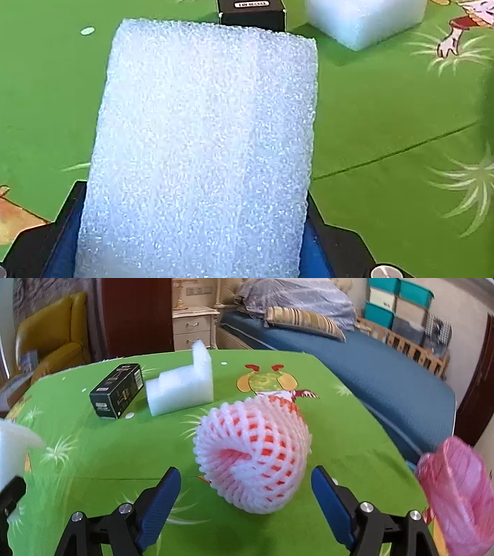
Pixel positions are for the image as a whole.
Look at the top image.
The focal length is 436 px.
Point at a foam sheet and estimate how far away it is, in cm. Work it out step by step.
Pixel: (200, 191)
Endpoints: (87, 185), (305, 220)
Span in pixels = √((305 - 87)² + (220 - 185)²) = 221 px
True span ≈ 5.1 cm
Distance from the camera = focal length × true span / span in pixels = 436 × 5.1 / 221 = 10.1 cm
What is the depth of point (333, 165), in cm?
19.7
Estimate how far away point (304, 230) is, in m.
0.10
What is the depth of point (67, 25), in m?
0.34
